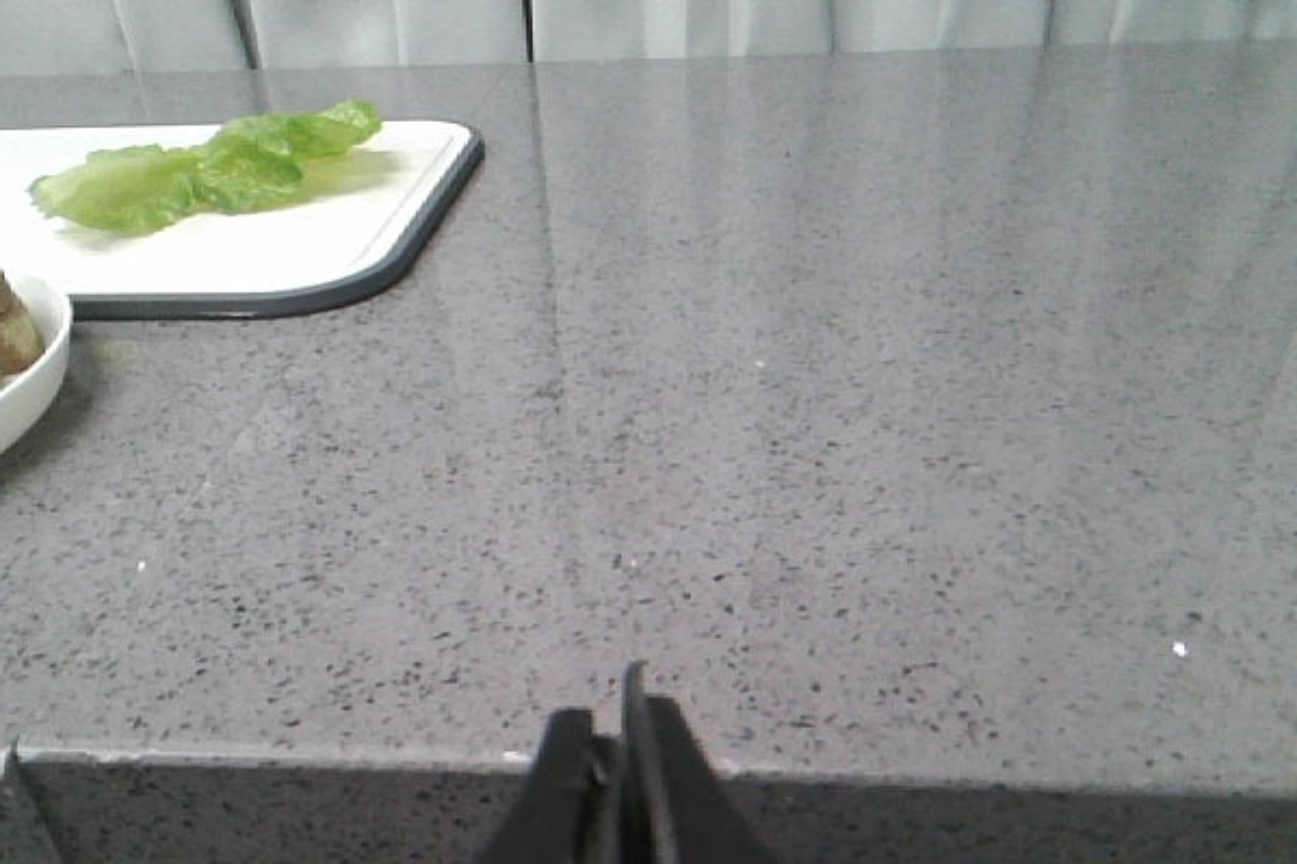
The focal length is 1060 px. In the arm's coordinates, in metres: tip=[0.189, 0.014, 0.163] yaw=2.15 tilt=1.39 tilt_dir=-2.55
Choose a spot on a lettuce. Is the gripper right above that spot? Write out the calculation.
Lettuce: pixel (204, 172)
Where the gripper would land: below the image
Gap right in the image ≈ -0.174 m
Gap up in the image ≈ 0.382 m
Image right, in the arm's axes = (cos(yaw), sin(yaw)) = (cos(2.15), sin(2.15)) = (-0.547, 0.837)
Image up, in the arm's axes = (-sin(yaw), cos(yaw)) = (-0.837, -0.547)
Move = gap right × image right + gap up × image up = -0.174 × (-0.547, 0.837) + 0.382 × (-0.837, -0.547) = (-0.225, -0.355) m
New position = tip + move = (0.189, 0.014) + (-0.225, -0.355) = (-0.036, -0.341) m
Distance to move = √((-0.225)² + (-0.355)²) = 0.420 m
Lined up (within 0.02 m)? 0.420 ≥ 0.02, so no
